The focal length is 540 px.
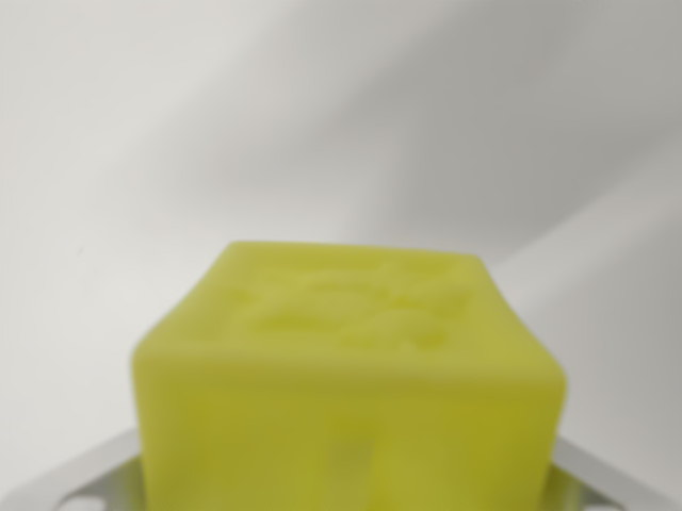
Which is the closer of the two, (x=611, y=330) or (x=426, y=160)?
(x=426, y=160)

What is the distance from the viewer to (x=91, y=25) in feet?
0.609

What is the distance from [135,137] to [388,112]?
9.2 cm

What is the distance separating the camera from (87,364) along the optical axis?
0.225m

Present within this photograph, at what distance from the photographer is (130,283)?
0.704ft

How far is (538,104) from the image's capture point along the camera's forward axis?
19.4 centimetres

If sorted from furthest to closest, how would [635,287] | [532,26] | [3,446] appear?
1. [3,446]
2. [635,287]
3. [532,26]

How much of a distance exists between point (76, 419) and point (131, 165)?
115mm

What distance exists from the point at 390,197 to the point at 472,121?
4.0cm

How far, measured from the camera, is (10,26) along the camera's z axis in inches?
7.31

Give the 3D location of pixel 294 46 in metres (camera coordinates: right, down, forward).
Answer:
(-0.019, -0.073, 0.188)

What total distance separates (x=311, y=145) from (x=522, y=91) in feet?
0.255

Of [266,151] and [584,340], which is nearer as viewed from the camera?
[266,151]

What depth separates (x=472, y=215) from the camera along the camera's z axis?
0.677 feet

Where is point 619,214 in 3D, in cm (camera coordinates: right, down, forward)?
(10.3, -1.6, 20.6)

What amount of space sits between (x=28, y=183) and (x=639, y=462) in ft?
0.909

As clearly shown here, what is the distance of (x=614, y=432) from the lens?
235 millimetres

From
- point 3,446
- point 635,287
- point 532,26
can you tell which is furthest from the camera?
point 3,446

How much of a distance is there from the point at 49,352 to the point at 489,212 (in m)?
0.186

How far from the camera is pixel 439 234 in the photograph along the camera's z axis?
0.208m

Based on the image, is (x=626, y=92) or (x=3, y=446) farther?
(x=3, y=446)

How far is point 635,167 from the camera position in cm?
20.1

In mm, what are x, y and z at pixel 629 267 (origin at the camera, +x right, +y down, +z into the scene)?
(109, 4, 213)
